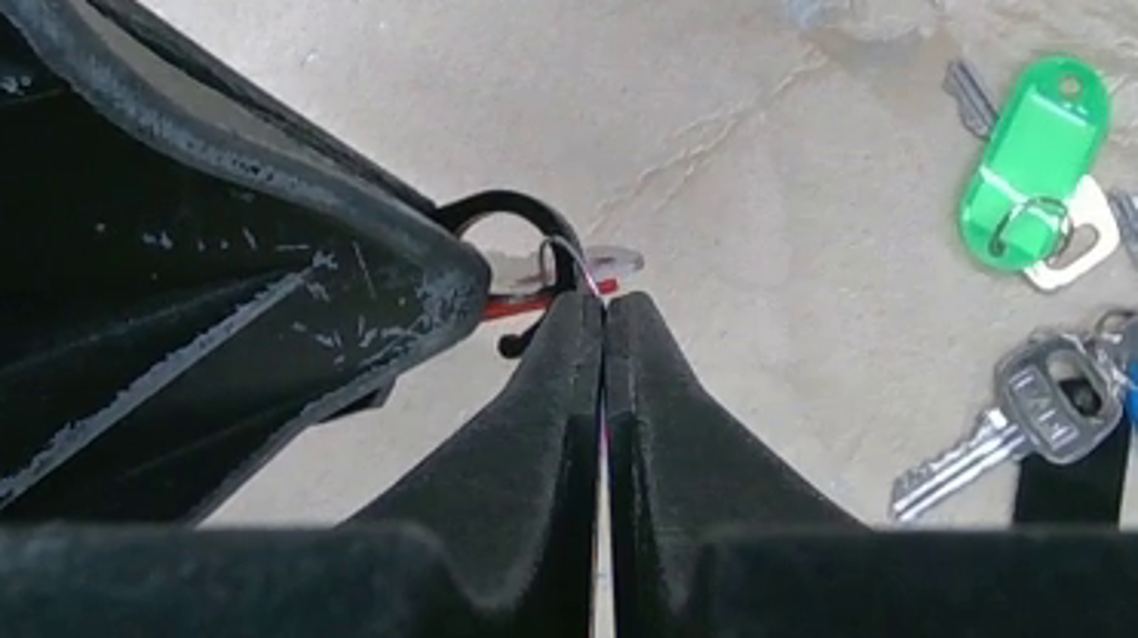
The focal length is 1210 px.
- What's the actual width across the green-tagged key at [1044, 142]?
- 2.1 centimetres
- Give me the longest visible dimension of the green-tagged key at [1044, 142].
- 4.9 centimetres
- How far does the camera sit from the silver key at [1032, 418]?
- 25.4 centimetres
